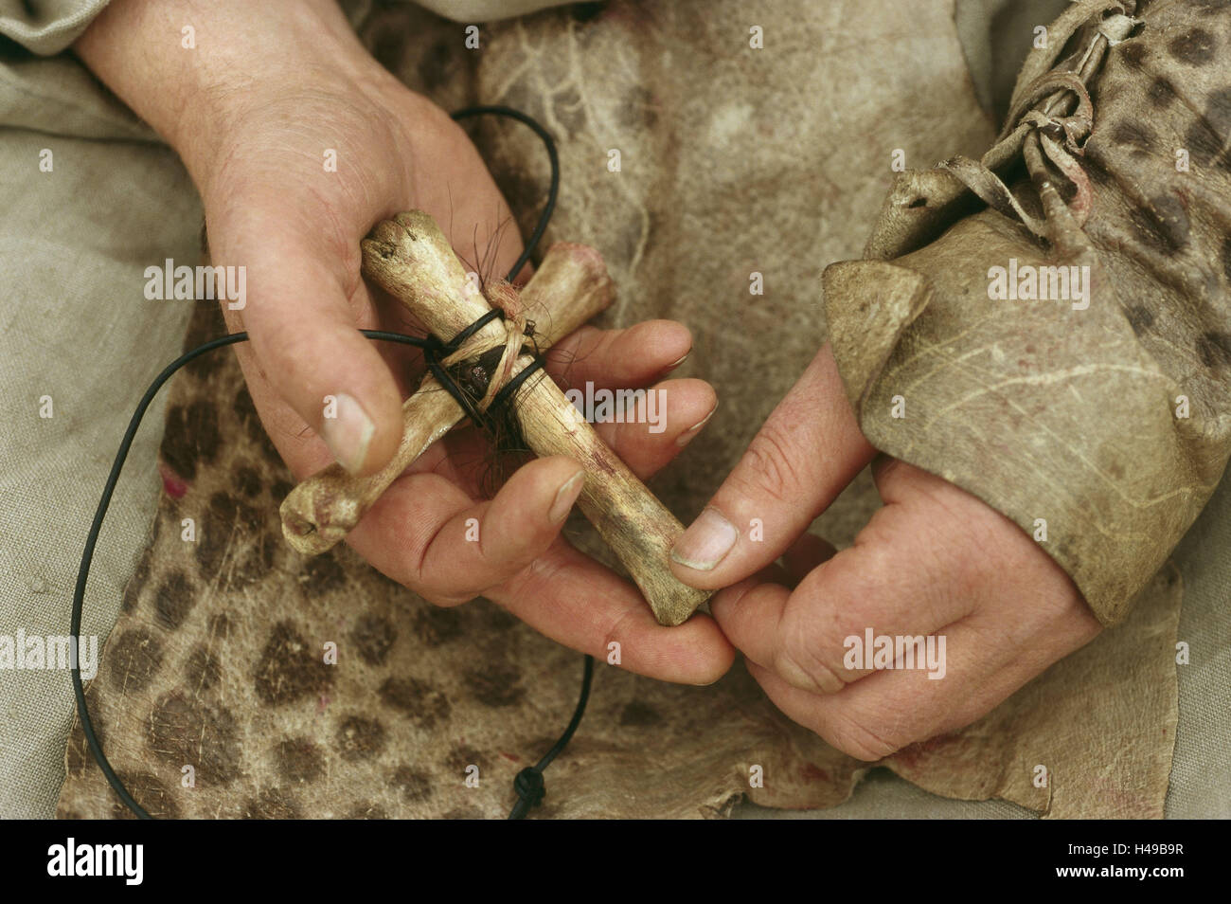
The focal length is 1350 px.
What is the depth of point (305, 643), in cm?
34.9
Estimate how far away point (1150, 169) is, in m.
0.299
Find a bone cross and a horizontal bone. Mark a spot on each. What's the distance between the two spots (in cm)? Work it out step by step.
Bone cross: at (533, 403), depth ≈ 31.7 cm
Horizontal bone: at (536, 410), depth ≈ 31.6 cm
Gap across the image ≈ 0.2 cm
Depth gap = 31.7 − 31.6 = 0.1 cm
Distance = √(gap across the image² + depth gap²) = √(0.2² + 0.1²) = 0.2 cm
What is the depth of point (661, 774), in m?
0.347
